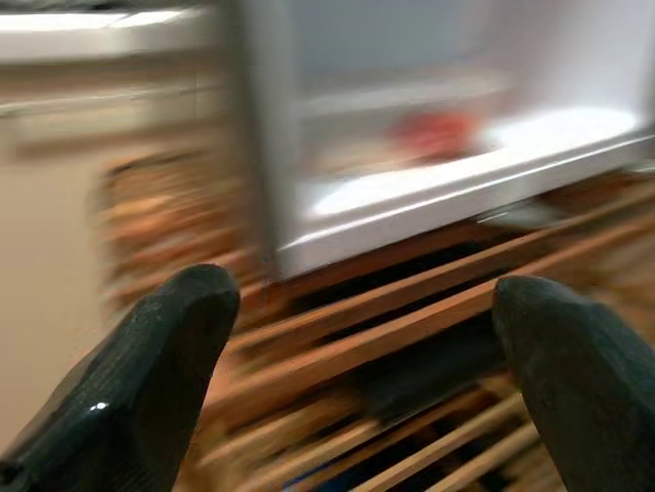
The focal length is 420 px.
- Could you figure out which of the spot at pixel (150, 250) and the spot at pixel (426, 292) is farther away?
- It would be the spot at pixel (150, 250).
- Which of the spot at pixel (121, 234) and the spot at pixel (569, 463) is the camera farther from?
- That's the spot at pixel (121, 234).
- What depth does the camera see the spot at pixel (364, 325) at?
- Roughly 27.9 centimetres from the viewpoint.
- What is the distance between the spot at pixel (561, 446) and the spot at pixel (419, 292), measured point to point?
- Somewhere around 21.9 centimetres.
